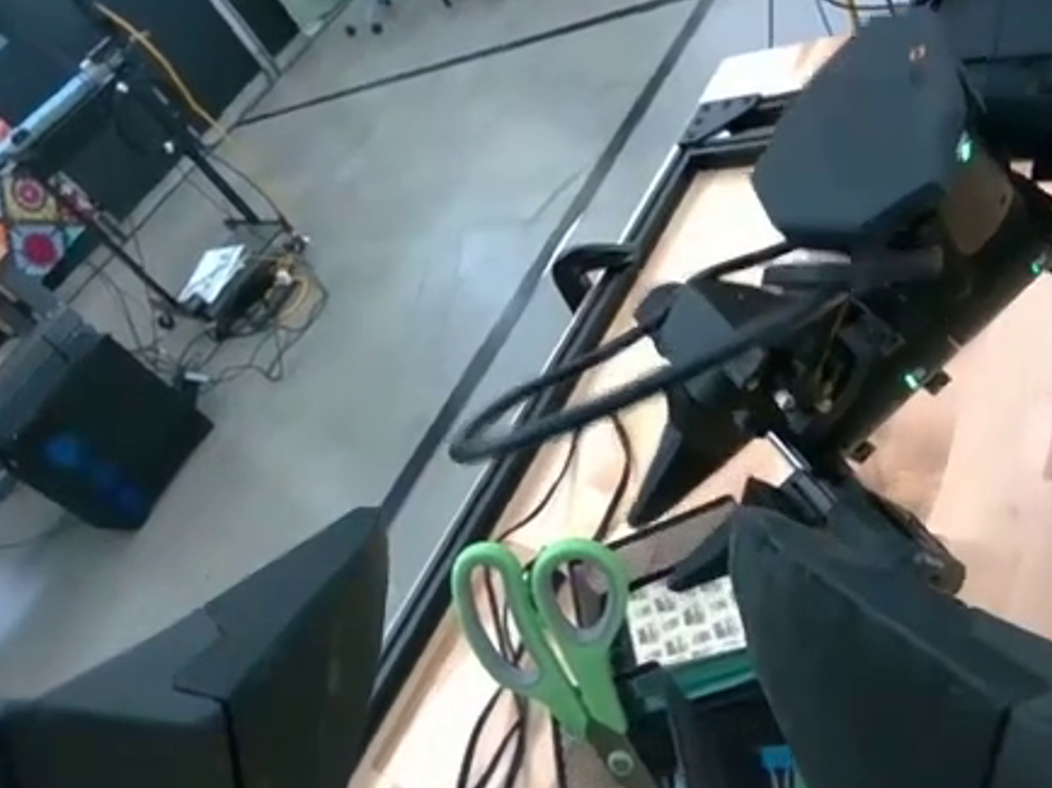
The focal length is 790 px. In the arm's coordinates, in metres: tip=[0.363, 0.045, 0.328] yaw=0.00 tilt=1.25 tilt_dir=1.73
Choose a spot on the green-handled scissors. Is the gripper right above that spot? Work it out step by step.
Green-handled scissors: at (541, 626)
Spot straight below the gripper: below the picture
Gap right in the picture ≈ -0.082 m
Gap up in the picture ≈ 0.117 m
Picture right, in the arm's axes = (cos(yaw), sin(yaw)) = (cos(0.00), sin(0.00)) = (1.000, 0.000)
Picture up, in the arm's axes = (-sin(yaw), cos(yaw)) = (0.000, 1.000)
Move = gap right × picture right + gap up × picture up = -0.082 × (1.000, 0.000) + 0.117 × (0.000, 1.000) = (-0.082, 0.117) m
New position = tip + move = (0.363, 0.045) + (-0.082, 0.117) = (0.281, 0.162) m
Distance to move = √((-0.082)² + 0.117²) = 0.143 m
Lined up (within 0.02 m)? 0.143 ≥ 0.02, so no
